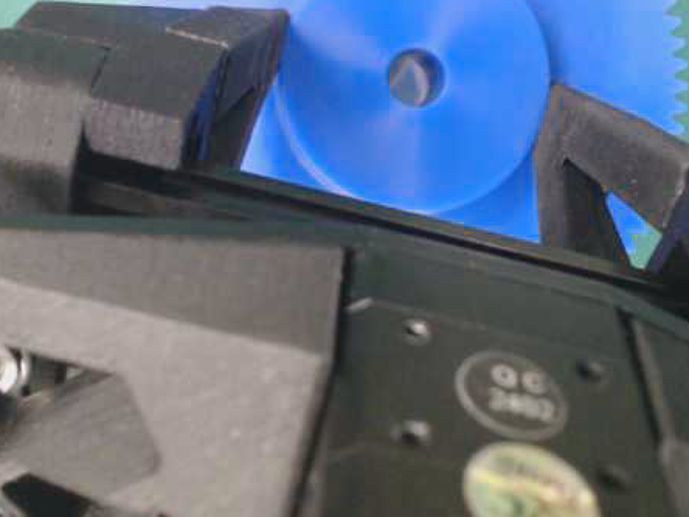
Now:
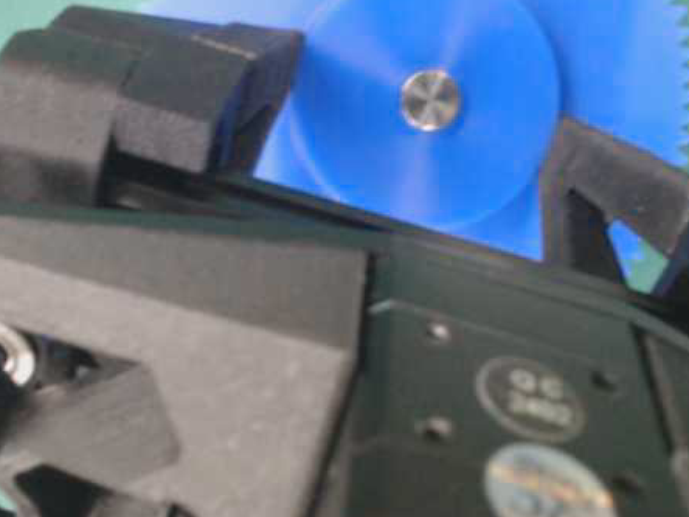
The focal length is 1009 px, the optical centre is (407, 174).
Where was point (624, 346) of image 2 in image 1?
on the gripper
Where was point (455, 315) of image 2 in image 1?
moved
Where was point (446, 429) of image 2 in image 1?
moved
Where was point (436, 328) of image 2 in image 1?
moved
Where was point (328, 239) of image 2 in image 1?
moved
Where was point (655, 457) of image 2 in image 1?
on the gripper
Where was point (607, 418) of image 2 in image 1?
on the gripper
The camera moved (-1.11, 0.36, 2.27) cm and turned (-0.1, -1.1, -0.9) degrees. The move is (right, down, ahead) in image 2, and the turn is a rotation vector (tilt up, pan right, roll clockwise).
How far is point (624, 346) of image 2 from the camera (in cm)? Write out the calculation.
Same point in image 1: it moves with the camera, so can't triangulate
Estimated depth ≈ 10.2 cm
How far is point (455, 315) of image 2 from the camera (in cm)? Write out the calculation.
Same point in image 1: it moved, so can't triangulate
Estimated depth ≈ 9.8 cm
